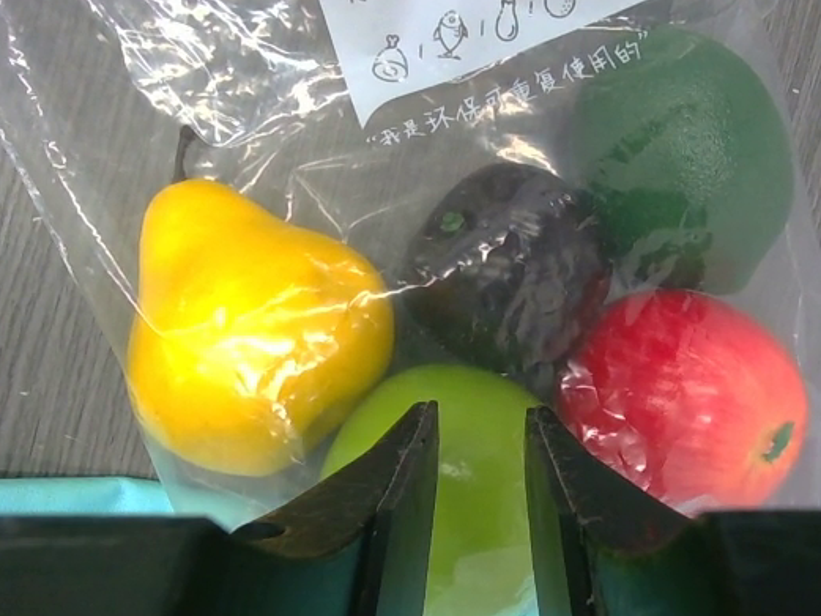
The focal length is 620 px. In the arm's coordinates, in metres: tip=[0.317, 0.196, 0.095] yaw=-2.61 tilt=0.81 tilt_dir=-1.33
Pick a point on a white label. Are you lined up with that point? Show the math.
White label: at (413, 21)
Where the gripper would land if it went straight down: (454, 397)
Gap right in the image ≈ -0.008 m
Gap up in the image ≈ 0.105 m
Image right, in the arm's axes = (cos(yaw), sin(yaw)) = (cos(-2.61), sin(-2.61)) = (-0.862, -0.507)
Image up, in the arm's axes = (-sin(yaw), cos(yaw)) = (0.507, -0.862)
Move = gap right × image right + gap up × image up = -0.008 × (-0.862, -0.507) + 0.105 × (0.507, -0.862) = (0.060, -0.086) m
Goal = tip + move = (0.317, 0.196) + (0.060, -0.086) = (0.377, 0.110) m
Distance to move = √(0.060² + (-0.086)²) = 0.105 m
Lined up (within 0.02 m)? 0.105 ≥ 0.02, so no
